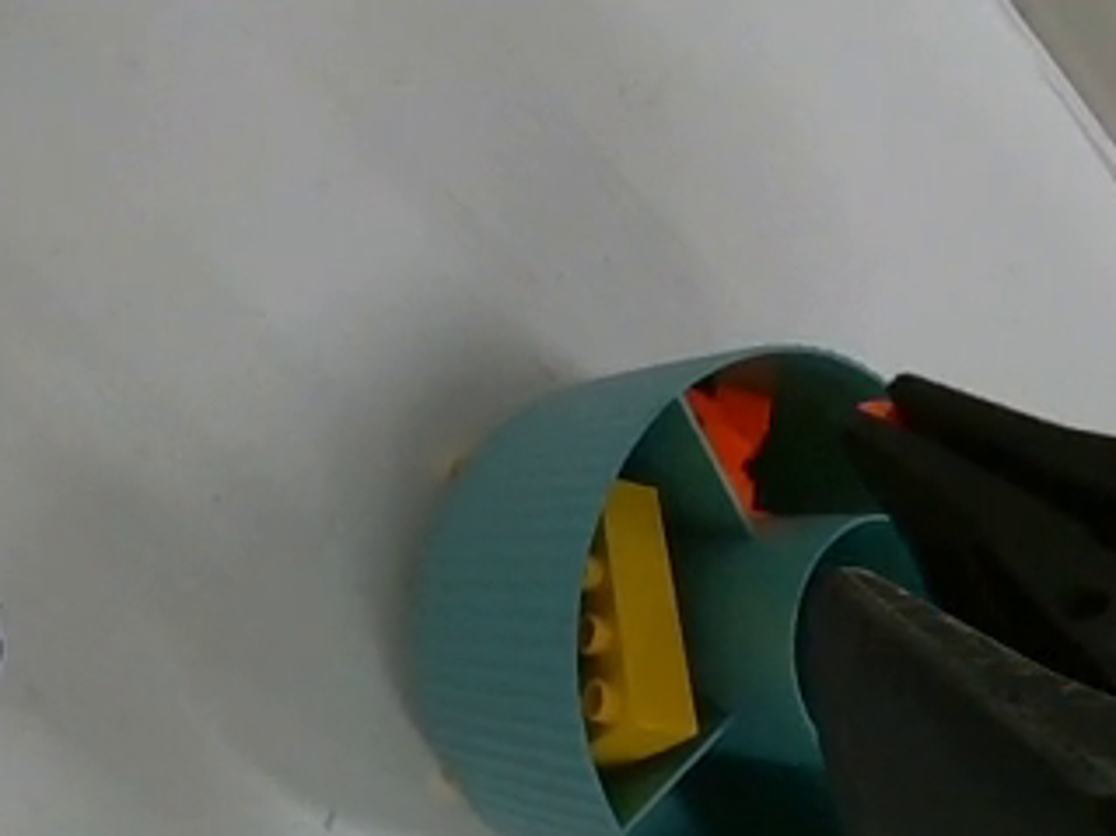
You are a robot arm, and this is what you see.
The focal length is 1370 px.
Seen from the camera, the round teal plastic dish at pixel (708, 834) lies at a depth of 40 cm.
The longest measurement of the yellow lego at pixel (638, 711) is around 6 cm.
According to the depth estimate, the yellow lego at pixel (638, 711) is 30 cm from the camera.
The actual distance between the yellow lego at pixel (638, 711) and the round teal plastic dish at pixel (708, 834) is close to 12 cm.
